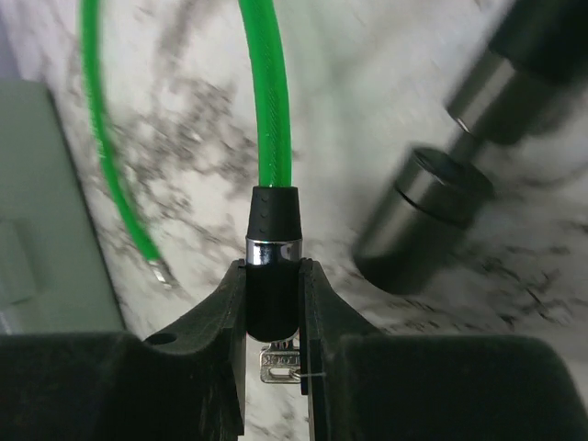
To grasp the grey cylinder @ <421, 218>, the gripper must open about 2.4cm.
From one end to the other, the grey cylinder @ <421, 218> is roughly 4.3cm.
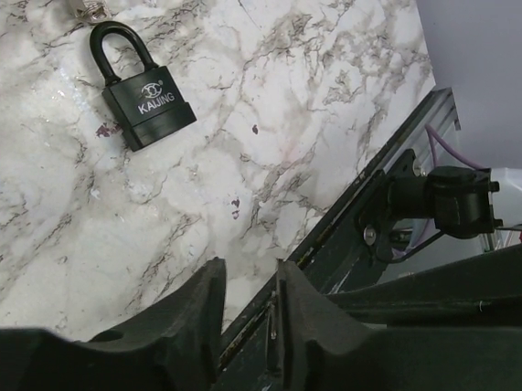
To grasp the black padlock @ <147, 104>, the gripper must open about 4.7cm.
From one end to the other, the black padlock @ <147, 104> is roughly 8.8cm.
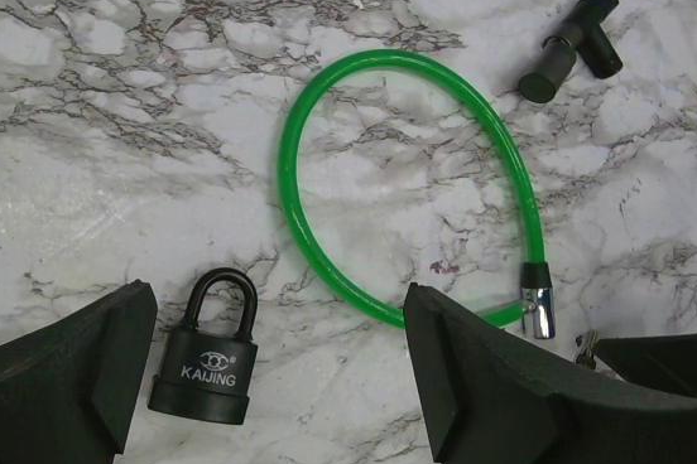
To grasp the padlock @ <202, 380>, the gripper must open about 5.2cm.
From one end to the other, the padlock @ <202, 380> is roughly 8.8cm.
